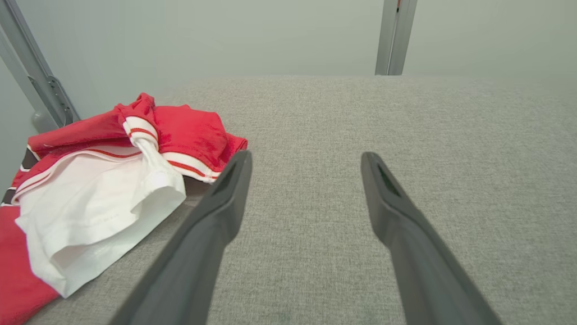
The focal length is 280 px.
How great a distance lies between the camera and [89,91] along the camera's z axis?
857 mm

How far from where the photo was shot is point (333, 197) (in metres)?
0.22

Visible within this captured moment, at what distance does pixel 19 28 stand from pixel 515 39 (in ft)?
4.33

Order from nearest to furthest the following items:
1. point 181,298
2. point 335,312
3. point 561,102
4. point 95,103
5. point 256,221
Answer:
point 181,298
point 335,312
point 256,221
point 561,102
point 95,103

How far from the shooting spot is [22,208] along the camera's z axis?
21.3 centimetres

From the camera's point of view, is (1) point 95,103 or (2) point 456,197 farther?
(1) point 95,103

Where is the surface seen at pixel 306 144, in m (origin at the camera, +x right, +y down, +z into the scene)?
(0.019, -0.018, 0.273)

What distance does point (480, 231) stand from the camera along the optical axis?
7.44 inches

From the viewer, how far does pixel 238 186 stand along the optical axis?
0.09 meters

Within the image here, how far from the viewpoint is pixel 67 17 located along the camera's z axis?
70.8cm

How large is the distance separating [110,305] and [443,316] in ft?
0.64

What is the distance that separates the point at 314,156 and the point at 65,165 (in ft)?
0.69

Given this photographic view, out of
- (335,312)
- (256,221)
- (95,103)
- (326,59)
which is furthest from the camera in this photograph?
(95,103)

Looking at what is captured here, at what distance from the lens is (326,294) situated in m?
0.17

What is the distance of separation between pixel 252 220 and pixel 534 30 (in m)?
0.80

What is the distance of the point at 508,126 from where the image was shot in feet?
0.90

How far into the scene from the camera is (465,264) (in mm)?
174

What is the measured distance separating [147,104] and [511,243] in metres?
0.33

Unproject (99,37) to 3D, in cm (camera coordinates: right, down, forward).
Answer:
(-52.4, -34.5, 73.7)

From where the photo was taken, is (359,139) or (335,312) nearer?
(335,312)

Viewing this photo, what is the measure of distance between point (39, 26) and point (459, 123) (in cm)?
104.8

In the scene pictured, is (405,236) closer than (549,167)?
Yes

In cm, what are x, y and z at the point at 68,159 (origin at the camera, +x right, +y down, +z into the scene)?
(-18.4, -0.3, 22.9)
